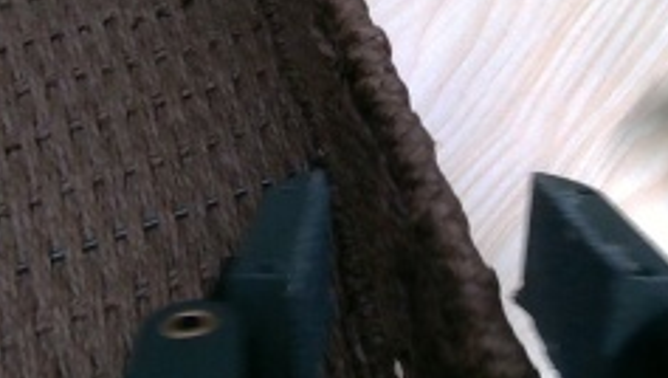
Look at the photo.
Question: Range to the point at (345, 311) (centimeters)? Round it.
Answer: Approx. 21 centimeters.

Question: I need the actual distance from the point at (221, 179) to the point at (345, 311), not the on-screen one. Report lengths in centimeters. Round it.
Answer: Approx. 7 centimeters.

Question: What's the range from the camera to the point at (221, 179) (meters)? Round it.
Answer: Approx. 0.23 meters.

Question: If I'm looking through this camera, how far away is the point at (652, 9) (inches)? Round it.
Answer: Approx. 11 inches.

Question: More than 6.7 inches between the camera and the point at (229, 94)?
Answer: Yes.

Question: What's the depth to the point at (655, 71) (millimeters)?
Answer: Approx. 261 millimeters.

